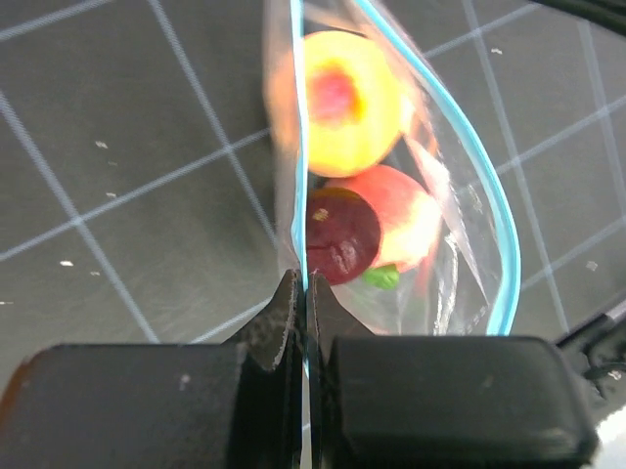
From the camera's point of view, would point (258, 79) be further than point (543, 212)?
No

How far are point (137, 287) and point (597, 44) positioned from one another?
16.64 inches

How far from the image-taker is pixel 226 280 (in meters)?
0.269

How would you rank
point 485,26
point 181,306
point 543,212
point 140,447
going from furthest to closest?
point 543,212
point 485,26
point 181,306
point 140,447

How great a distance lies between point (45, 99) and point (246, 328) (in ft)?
0.724

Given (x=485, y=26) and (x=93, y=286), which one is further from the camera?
(x=485, y=26)

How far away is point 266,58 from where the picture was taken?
0.837 ft

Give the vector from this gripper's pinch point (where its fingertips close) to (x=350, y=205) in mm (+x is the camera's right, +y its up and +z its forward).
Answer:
(22, 34, 47)

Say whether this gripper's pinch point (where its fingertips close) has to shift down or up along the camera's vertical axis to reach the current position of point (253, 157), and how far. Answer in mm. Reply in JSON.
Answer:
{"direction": "up", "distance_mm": 72}

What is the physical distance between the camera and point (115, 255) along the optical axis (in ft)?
0.807

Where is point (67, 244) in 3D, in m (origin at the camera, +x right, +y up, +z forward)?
(-0.154, -0.005, 0.237)

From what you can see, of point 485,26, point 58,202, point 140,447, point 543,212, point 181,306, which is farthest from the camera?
point 543,212

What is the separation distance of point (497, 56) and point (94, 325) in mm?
359

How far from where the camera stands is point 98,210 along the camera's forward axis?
23.9 centimetres

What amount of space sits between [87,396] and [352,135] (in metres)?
0.172

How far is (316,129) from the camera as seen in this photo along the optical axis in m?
0.184

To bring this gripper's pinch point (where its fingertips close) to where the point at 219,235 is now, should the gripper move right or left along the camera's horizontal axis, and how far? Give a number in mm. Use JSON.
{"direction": "left", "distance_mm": 61}

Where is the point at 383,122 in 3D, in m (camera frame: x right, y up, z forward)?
(0.034, 0.055, 0.187)

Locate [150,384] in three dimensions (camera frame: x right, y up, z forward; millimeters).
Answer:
(-14, -12, 32)

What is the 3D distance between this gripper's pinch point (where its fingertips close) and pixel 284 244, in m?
0.129

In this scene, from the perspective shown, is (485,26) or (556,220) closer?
(485,26)

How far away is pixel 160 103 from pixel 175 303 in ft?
0.431

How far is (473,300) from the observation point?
33.7 cm

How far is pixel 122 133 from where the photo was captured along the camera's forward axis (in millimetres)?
237

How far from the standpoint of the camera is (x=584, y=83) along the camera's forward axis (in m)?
0.333

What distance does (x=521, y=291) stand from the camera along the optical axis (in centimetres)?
34.7

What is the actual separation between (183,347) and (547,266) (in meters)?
0.390
